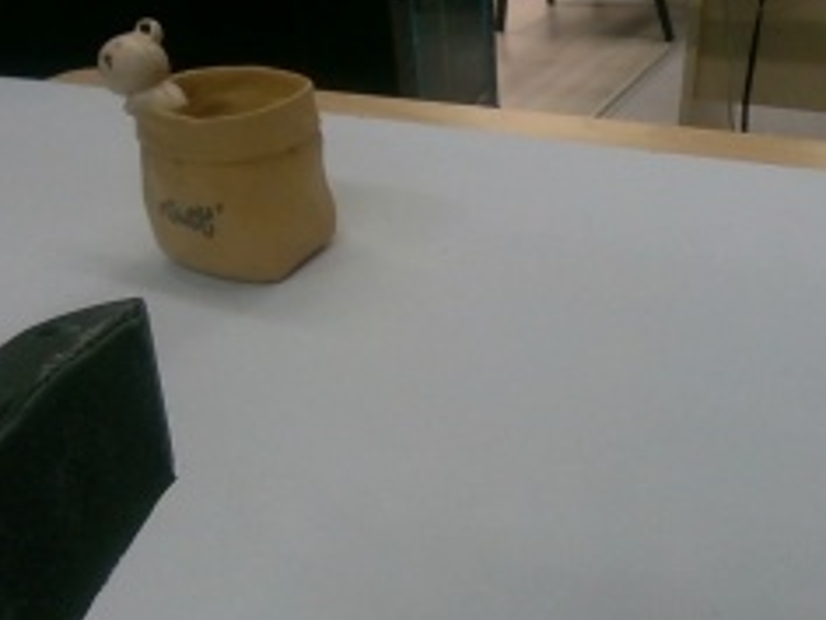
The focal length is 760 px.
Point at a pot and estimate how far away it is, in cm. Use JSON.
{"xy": [225, 180], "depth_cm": 31.3}
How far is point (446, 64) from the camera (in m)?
1.970
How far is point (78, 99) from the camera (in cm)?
58.8
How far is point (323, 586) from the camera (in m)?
0.206
